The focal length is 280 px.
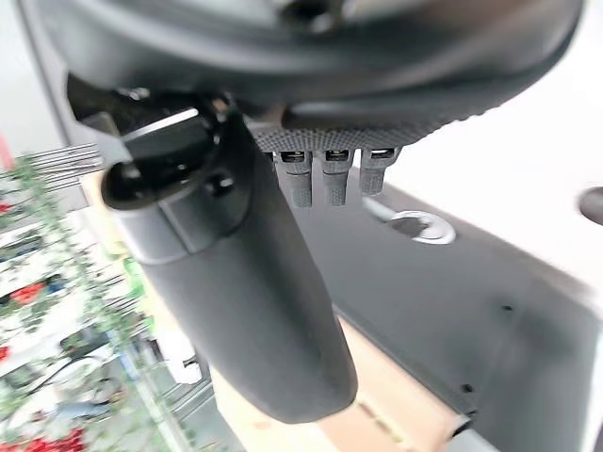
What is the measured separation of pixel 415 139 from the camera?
0.08 metres

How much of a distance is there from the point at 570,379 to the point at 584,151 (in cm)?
36.7

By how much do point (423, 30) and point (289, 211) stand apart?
0.04 m

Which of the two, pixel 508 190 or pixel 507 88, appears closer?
pixel 507 88

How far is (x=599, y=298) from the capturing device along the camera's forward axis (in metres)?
0.53

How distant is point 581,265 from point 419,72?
0.72 metres

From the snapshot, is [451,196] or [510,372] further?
[451,196]

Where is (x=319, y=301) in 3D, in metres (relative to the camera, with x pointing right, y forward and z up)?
(0.005, 0.072, -0.017)

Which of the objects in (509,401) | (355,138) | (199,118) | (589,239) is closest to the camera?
(199,118)

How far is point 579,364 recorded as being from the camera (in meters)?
0.42

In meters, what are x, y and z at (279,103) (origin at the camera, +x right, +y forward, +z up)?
(-0.004, 0.056, 0.026)

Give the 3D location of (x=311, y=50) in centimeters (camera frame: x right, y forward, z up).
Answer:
(0.2, 4.4, 2.9)

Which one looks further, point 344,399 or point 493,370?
point 493,370

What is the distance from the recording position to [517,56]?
0.154 feet

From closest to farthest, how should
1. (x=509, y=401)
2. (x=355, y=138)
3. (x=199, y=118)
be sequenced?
(x=199, y=118) → (x=355, y=138) → (x=509, y=401)

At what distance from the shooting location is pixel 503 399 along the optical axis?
1.223ft

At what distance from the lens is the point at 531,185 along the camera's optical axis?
545 millimetres

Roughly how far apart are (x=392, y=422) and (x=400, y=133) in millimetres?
382

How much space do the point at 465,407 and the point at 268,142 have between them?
43.1 cm

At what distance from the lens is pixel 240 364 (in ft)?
0.22

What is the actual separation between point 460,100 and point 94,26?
0.202ft

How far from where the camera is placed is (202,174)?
51 mm

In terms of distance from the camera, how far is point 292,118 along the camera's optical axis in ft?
0.20
